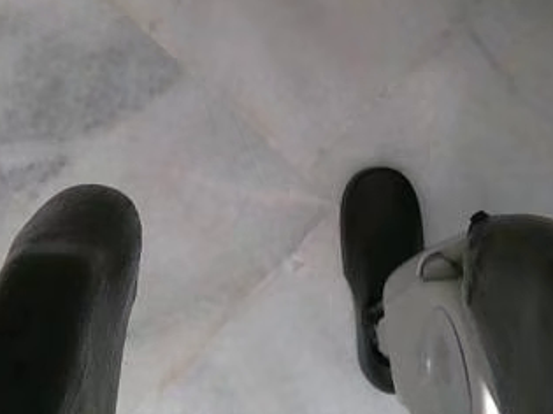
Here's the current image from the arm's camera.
Relative to the camera, the spot at (297, 102) sits at a depth of 63.1 cm.
A string stretched from the spot at (466, 155) to the spot at (502, 55) would measure 9.2 cm.
The 3D distance between the spot at (364, 120) and the spot at (430, 90) comes to 6.3 cm.
